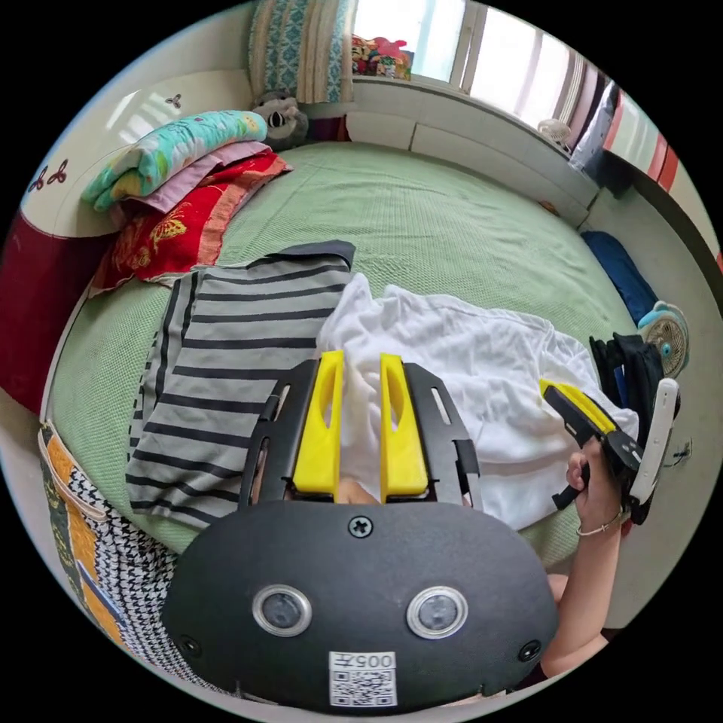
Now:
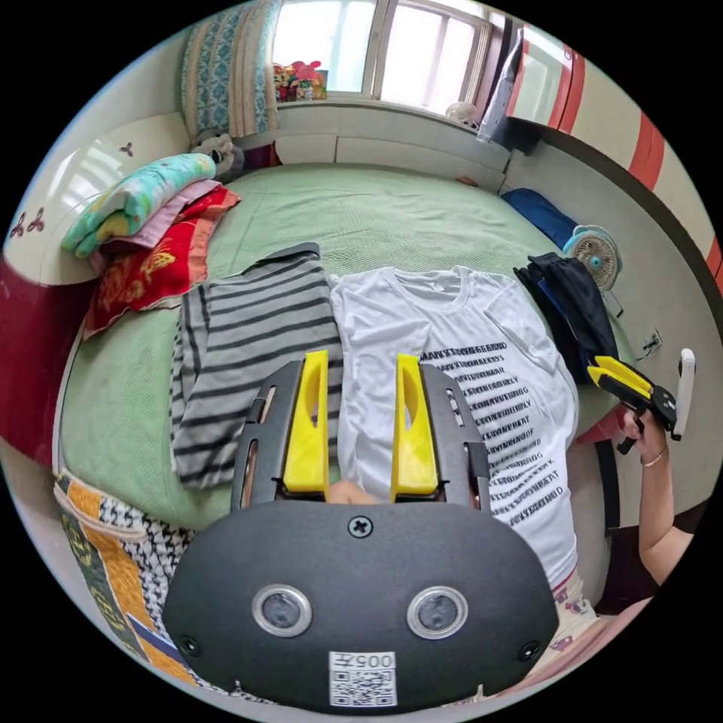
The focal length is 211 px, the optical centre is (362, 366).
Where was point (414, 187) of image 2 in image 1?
[493, 199]
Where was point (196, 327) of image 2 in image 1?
[172, 331]
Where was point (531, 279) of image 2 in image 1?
[606, 360]
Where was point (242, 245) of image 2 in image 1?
[269, 225]
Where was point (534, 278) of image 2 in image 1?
[611, 360]
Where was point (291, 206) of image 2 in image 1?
[344, 188]
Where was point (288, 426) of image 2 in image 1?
moved
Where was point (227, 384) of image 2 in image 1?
[186, 425]
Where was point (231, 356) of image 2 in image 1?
[197, 389]
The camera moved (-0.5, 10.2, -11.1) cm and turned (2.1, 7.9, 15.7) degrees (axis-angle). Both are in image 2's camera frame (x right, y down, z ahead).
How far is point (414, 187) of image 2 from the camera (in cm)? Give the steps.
Match in image 1: (493, 199)
Lens distortion: too large to triangulate
Depth: about 83.8 cm
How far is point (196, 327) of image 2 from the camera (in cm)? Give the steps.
Match in image 1: (172, 331)
Lens distortion: too large to triangulate
Depth: about 28.5 cm
